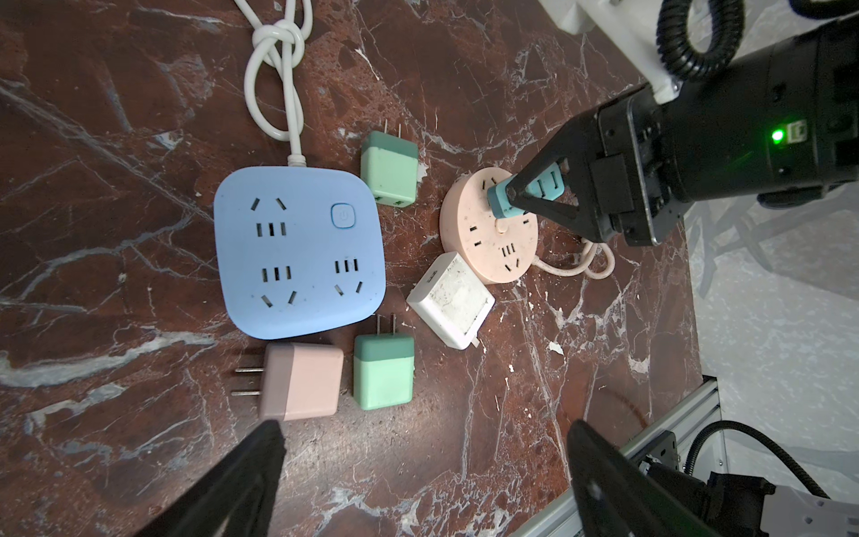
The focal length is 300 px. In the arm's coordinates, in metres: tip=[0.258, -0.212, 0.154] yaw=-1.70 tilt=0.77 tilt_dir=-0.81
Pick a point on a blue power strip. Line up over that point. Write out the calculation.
Blue power strip: at (298, 251)
Going straight down, the gripper lands at: (327, 370)
Offset right in the image ≈ -0.021 m
Offset up in the image ≈ 0.071 m
Image right, in the arm's axes = (cos(yaw), sin(yaw)) = (cos(-1.70), sin(-1.70)) = (-0.129, -0.992)
Image up, in the arm's axes = (-sin(yaw), cos(yaw)) = (0.992, -0.129)
Move = offset right × image right + offset up × image up = -0.021 × (-0.129, -0.992) + 0.071 × (0.992, -0.129) = (0.073, 0.012) m
New position = tip + move = (0.258, -0.212) + (0.073, 0.012) = (0.331, -0.200) m
Distance to move = √(0.073² + 0.012²) = 0.074 m
Lined up before moving (within 0.02 m)? 0.074 ≥ 0.02, so no
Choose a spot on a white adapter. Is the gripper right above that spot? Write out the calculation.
White adapter: at (451, 302)
Going straight down, the gripper lands at: (327, 370)
Offset right in the image ≈ 0.094 m
Offset up in the image ≈ 0.040 m
Image right, in the arm's axes = (cos(yaw), sin(yaw)) = (cos(-1.70), sin(-1.70)) = (-0.129, -0.992)
Image up, in the arm's axes = (-sin(yaw), cos(yaw)) = (0.992, -0.129)
Move = offset right × image right + offset up × image up = 0.094 × (-0.129, -0.992) + 0.040 × (0.992, -0.129) = (0.028, -0.098) m
New position = tip + move = (0.258, -0.212) + (0.028, -0.098) = (0.286, -0.310) m
Distance to move = √(0.028² + (-0.098)²) = 0.102 m
Lined up (within 0.02 m)? 0.102 ≥ 0.02, so no
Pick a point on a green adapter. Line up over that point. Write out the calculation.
Green adapter: at (389, 169)
Going straight down, the gripper lands at: (327, 370)
Offset right in the image ≈ 0.041 m
Offset up in the image ≈ 0.134 m
Image right, in the arm's axes = (cos(yaw), sin(yaw)) = (cos(-1.70), sin(-1.70)) = (-0.129, -0.992)
Image up, in the arm's axes = (-sin(yaw), cos(yaw)) = (0.992, -0.129)
Move = offset right × image right + offset up × image up = 0.041 × (-0.129, -0.992) + 0.134 × (0.992, -0.129) = (0.128, -0.058) m
New position = tip + move = (0.258, -0.212) + (0.128, -0.058) = (0.386, -0.270) m
Distance to move = √(0.128² + (-0.058)²) = 0.141 m
Lined up before moving (within 0.02 m)? 0.141 ≥ 0.02, so no
